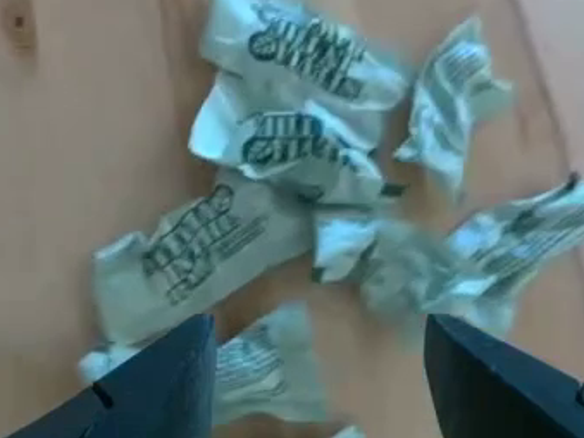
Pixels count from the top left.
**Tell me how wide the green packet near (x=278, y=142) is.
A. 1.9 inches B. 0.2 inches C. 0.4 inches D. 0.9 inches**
D.

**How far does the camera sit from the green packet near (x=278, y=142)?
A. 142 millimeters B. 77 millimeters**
A.

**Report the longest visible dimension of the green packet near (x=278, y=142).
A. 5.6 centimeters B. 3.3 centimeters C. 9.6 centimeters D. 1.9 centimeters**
A.

